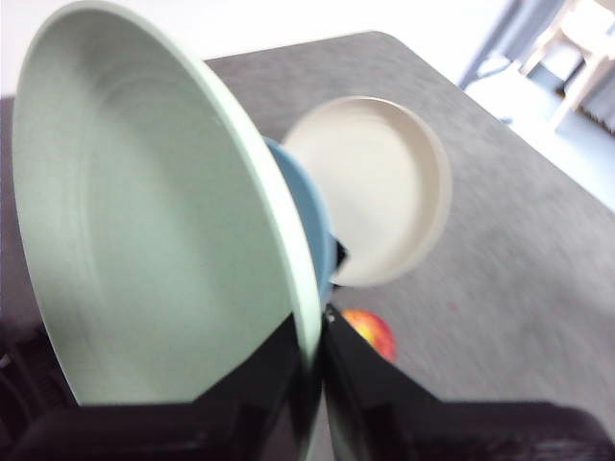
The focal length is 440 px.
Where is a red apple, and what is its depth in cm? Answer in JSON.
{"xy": [375, 330], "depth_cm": 40.3}
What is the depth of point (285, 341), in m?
0.10
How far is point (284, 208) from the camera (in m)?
0.10
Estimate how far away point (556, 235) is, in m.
0.68
